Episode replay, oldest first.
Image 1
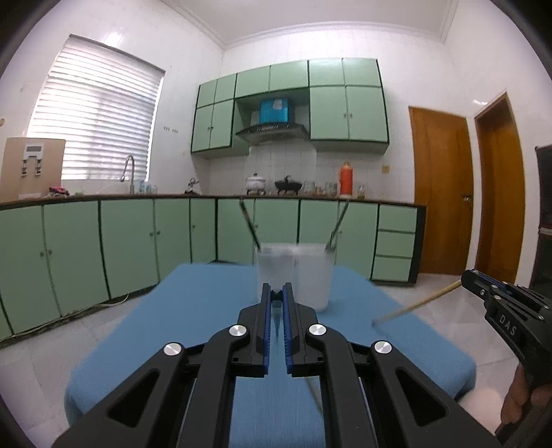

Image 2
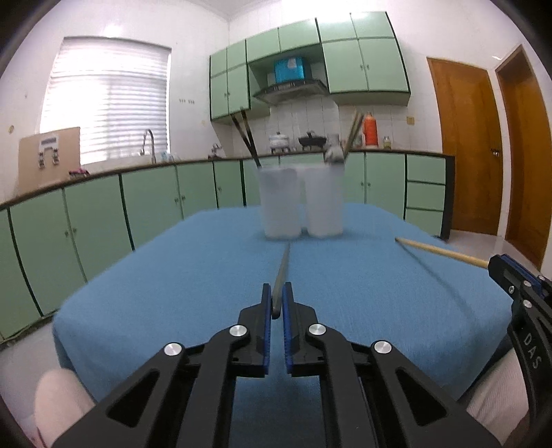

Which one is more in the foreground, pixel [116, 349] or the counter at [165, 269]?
The nearer one is pixel [116, 349].

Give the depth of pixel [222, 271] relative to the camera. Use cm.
That's 26 centimetres.

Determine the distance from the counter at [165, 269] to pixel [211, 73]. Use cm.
Just about 291 centimetres.

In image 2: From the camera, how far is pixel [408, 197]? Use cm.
Pixel [408, 197] sits about 150 centimetres away.

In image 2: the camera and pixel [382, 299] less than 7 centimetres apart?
No

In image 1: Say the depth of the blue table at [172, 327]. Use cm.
The depth is 30 centimetres.

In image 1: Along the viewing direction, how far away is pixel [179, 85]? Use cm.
Its depth is about 195 centimetres.

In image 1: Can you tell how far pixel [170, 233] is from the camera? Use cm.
Estimated at 163 centimetres.

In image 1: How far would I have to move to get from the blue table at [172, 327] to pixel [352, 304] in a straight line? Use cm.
approx 36 centimetres

